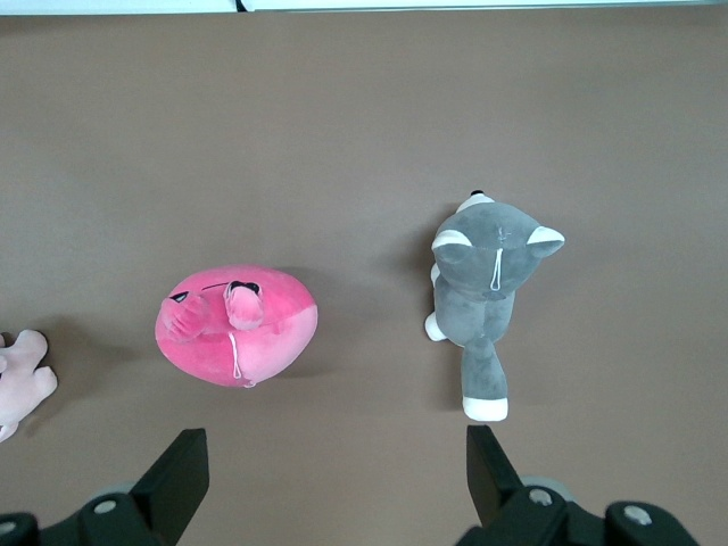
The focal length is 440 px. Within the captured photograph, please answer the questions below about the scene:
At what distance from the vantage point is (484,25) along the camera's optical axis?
0.609 m

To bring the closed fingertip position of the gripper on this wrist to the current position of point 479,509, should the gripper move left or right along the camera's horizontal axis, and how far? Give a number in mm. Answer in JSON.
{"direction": "right", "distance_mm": 46}

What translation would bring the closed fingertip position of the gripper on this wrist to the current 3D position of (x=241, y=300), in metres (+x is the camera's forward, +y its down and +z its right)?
(0.265, -0.034, -0.111)

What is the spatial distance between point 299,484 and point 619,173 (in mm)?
634

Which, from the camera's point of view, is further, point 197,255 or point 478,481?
point 197,255

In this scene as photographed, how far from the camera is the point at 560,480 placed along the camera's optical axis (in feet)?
2.076

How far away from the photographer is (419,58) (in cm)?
60.8

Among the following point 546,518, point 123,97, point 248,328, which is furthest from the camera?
point 123,97

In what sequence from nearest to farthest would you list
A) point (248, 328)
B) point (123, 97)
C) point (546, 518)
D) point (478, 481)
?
point (546, 518) → point (478, 481) → point (248, 328) → point (123, 97)

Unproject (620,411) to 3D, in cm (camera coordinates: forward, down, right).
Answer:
(63.1, 19.7, 36.7)

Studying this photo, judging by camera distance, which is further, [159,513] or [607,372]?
[607,372]

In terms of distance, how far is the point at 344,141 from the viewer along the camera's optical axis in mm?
609

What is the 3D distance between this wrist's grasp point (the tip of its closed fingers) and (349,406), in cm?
47.6

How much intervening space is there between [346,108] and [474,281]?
30.5 cm

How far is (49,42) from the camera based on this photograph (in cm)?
59.7

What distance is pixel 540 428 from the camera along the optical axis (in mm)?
630

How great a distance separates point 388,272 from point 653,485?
1.630ft

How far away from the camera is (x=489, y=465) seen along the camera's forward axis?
121 mm

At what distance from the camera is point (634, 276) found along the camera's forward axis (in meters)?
0.625

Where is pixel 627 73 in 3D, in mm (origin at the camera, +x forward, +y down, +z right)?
(615, -284, 367)

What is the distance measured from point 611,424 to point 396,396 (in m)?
0.315

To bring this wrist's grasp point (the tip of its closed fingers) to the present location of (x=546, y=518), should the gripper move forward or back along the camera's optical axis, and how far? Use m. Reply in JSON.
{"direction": "back", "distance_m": 0.067}

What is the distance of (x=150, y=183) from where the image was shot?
60.6 cm

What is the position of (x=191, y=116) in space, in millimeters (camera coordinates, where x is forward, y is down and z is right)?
(604, -218, -242)

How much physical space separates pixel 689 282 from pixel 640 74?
305mm

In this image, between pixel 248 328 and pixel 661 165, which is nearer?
pixel 248 328

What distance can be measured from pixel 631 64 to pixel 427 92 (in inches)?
11.55
